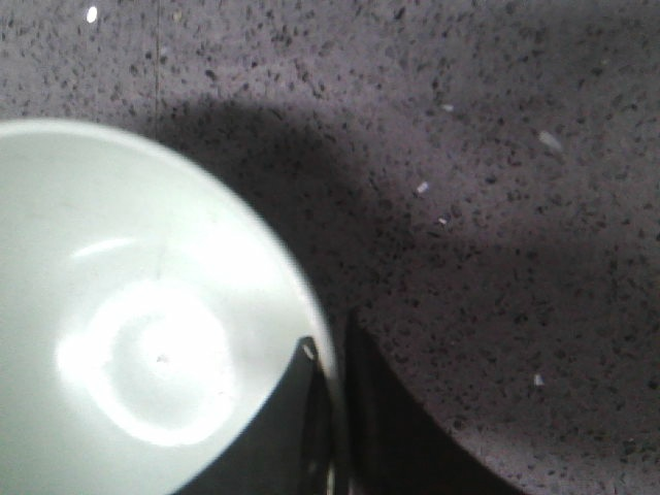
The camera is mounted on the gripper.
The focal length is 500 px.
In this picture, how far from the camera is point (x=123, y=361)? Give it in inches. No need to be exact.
6 inches.
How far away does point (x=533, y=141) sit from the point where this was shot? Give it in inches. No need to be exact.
6 inches.
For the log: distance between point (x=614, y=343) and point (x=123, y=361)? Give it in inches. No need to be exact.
6 inches.
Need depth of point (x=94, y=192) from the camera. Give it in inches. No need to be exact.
5 inches.
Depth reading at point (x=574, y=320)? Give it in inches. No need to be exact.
6 inches.
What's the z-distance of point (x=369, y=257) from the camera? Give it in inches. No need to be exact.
6 inches.
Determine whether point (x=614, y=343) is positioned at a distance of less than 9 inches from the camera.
Yes.
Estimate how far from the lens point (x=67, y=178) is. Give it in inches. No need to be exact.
5 inches.
